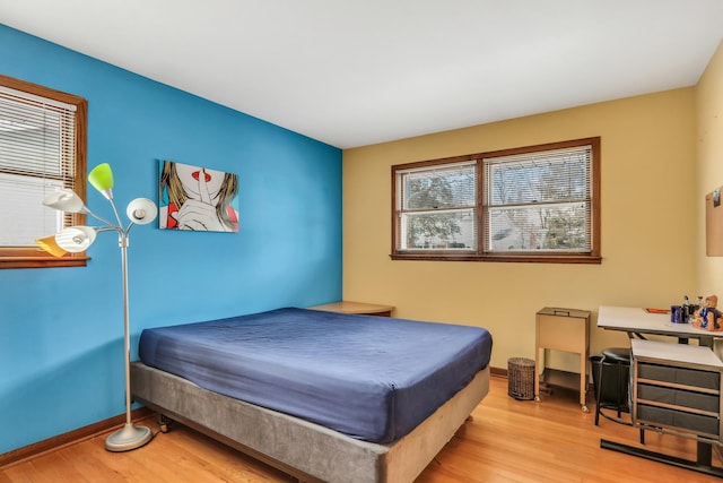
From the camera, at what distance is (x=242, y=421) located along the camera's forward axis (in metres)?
2.12

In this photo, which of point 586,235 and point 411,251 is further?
point 411,251

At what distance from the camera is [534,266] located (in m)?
3.71

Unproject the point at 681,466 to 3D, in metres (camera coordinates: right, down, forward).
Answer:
(1.88, 1.32, 2.21)

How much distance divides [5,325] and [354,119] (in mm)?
3177

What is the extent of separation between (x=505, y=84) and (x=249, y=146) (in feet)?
8.00

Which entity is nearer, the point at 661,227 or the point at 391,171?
the point at 661,227

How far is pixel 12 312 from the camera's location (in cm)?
229

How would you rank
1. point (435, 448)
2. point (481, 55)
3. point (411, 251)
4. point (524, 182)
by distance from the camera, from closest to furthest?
point (435, 448) < point (481, 55) < point (524, 182) < point (411, 251)

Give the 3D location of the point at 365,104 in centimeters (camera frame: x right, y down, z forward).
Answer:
(4, -128, 352)

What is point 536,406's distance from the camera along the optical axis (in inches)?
123

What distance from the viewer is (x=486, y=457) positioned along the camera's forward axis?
7.69ft

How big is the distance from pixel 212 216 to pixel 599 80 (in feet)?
11.3

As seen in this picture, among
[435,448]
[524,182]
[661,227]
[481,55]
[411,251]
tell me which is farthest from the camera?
[411,251]

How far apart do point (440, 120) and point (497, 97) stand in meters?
0.71

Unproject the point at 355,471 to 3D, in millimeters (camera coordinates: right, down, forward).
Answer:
(-28, 1025, 1687)

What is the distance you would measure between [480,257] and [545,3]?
2.44m

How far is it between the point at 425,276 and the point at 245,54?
289cm

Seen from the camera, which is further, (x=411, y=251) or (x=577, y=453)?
(x=411, y=251)

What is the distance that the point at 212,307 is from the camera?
3.44m

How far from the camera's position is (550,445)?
2.49 metres

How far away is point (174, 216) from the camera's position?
3127 mm

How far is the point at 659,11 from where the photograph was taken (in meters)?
2.13
